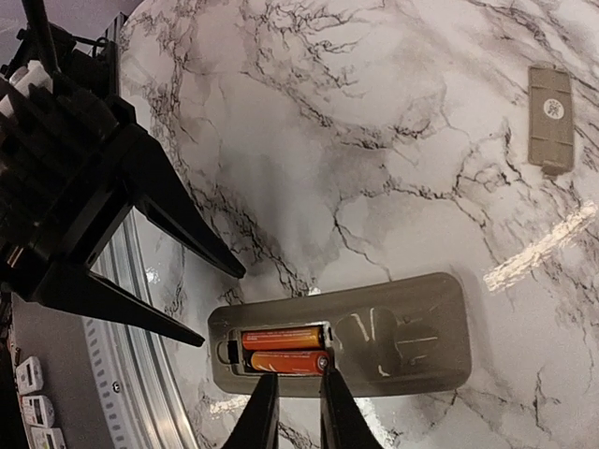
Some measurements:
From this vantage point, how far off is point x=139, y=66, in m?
Around 0.33 metres.
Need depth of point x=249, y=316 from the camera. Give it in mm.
Around 155 millimetres.
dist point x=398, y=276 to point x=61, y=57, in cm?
Around 45 centimetres.
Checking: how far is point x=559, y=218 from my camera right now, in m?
Around 0.11 metres.
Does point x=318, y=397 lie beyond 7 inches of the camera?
No.
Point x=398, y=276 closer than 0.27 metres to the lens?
Yes.
